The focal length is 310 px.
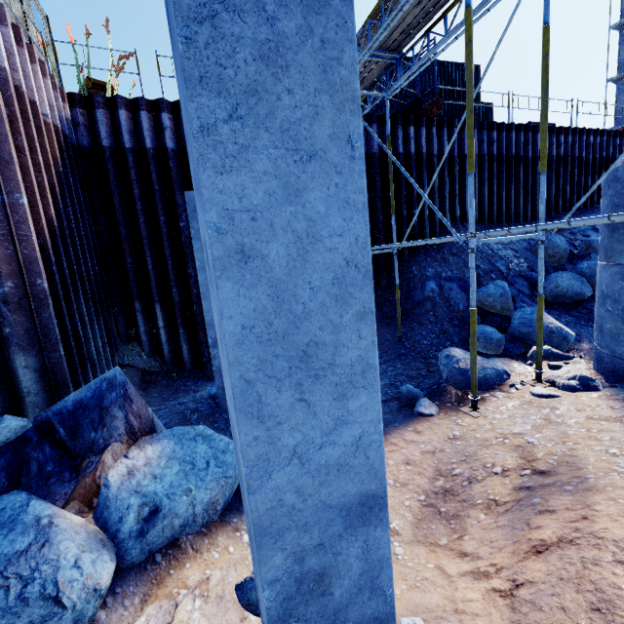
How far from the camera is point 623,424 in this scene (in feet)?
11.4

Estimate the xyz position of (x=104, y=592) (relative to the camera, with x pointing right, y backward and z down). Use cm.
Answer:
(-174, -263, 236)

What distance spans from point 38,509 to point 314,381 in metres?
3.24

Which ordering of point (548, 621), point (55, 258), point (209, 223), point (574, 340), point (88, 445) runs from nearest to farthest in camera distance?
point (209, 223) < point (548, 621) < point (88, 445) < point (55, 258) < point (574, 340)

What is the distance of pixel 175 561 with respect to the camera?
10.3ft

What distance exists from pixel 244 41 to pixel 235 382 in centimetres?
112

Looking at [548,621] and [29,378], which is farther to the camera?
[29,378]

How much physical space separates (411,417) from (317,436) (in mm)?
4761

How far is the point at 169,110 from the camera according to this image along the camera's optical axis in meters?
8.43

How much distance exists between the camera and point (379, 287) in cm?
1141

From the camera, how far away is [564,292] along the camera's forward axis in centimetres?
969

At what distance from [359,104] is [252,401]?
116 centimetres

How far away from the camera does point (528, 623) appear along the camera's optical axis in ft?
6.20

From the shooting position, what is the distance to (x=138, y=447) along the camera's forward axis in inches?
143

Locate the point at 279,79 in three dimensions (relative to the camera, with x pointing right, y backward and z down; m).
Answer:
(-0.11, -1.04, -0.77)

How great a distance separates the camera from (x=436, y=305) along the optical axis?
395 inches

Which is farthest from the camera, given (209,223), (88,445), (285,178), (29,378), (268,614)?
(29,378)

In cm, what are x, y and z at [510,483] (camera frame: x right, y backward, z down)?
(208, -328, 180)

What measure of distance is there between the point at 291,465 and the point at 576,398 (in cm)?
537

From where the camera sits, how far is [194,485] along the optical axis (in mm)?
3547

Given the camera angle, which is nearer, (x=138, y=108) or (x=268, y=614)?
(x=268, y=614)

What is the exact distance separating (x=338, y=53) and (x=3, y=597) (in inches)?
154
